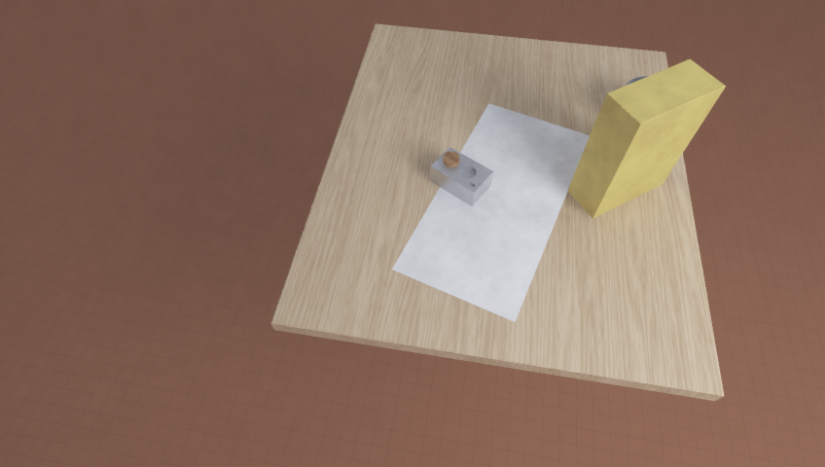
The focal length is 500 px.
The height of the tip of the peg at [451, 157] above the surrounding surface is 10 mm.
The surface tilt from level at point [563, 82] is 0°.
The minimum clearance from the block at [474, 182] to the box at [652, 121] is 136 mm.
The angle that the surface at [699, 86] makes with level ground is 0°.
